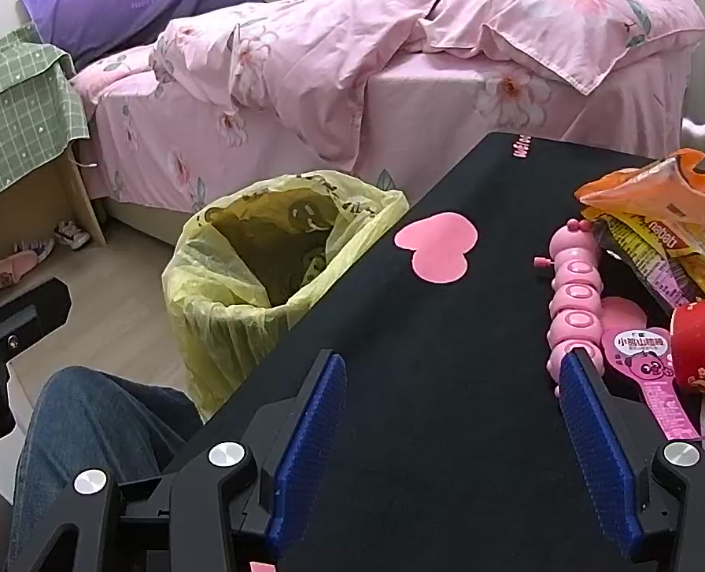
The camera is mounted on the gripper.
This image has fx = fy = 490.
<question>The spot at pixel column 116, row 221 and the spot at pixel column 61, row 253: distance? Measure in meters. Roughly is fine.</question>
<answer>about 0.28 m</answer>
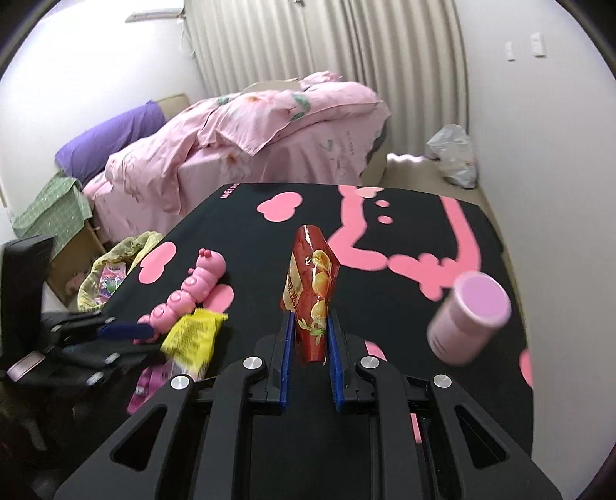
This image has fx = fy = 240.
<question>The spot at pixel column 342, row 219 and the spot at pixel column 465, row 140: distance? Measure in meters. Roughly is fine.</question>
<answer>about 1.57 m</answer>
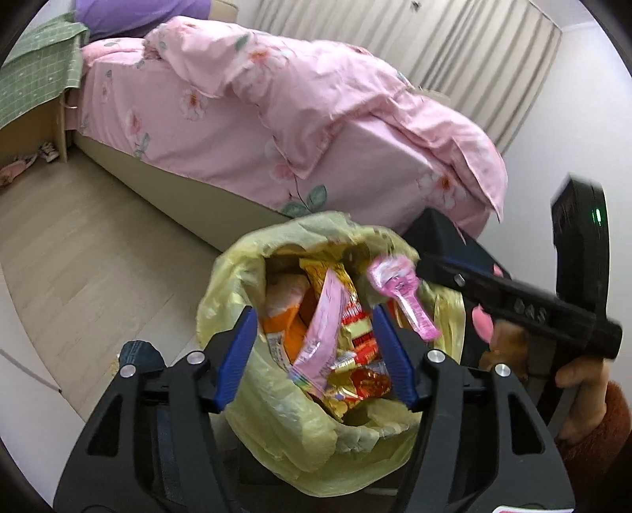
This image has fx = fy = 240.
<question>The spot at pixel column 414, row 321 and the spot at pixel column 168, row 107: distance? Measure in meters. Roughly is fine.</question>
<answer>about 0.73 m</answer>
